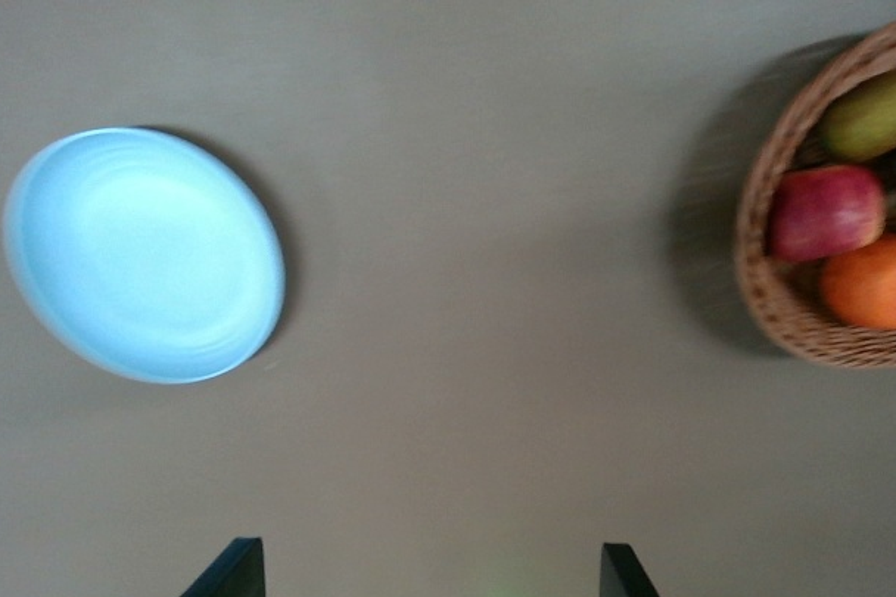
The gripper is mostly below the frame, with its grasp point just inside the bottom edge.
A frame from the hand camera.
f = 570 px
The apple at (826, 211) left of the gripper?
[1] No
[2] Yes
1
Gripper-to-blue plate at (139, 254) alignment offset, please.
[1] 24.9 cm to the left, then 12.0 cm down
[2] 24.9 cm to the right, then 12.0 cm down
[3] 24.9 cm to the right, then 12.0 cm up
[4] 24.9 cm to the left, then 12.0 cm up
4
how far do the fingers have to go forward to get to the blue plate at (139, 254)
[1] 15.6 cm
[2] 29.2 cm
2
30 cm forward along the gripper axis — would that still leave it short of the apple at (826, 211)?
[1] No
[2] Yes
1
End effector frame, image vertical: up or down toward the apple at (826, 211)?
[1] up
[2] down
1
